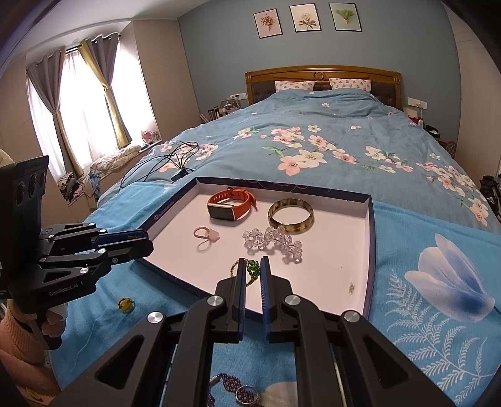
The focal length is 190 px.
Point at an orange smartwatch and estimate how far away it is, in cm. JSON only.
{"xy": [218, 211], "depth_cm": 26.8}
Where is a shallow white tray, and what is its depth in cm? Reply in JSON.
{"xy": [334, 274], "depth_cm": 17.9}
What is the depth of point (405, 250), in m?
0.172
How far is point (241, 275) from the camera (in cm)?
10.0
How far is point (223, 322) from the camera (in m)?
0.070
